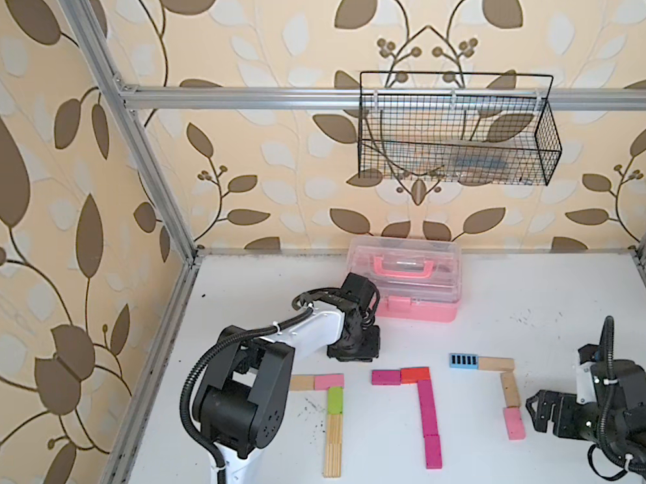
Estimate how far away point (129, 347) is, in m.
1.005
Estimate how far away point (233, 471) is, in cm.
58.0
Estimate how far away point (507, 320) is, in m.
1.096
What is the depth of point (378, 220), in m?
1.192
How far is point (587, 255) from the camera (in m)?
1.252
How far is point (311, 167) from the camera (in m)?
1.053
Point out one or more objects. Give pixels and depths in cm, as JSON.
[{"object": "wooden block horizontal", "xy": [505, 363], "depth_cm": 101.5}, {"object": "magenta block", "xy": [434, 455], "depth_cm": 89.0}, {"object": "magenta block", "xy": [427, 398], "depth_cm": 97.1}, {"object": "wooden dotted block", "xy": [512, 388], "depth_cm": 98.1}, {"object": "magenta block", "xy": [429, 421], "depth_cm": 92.9}, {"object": "red block", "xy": [408, 375], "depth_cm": 99.1}]
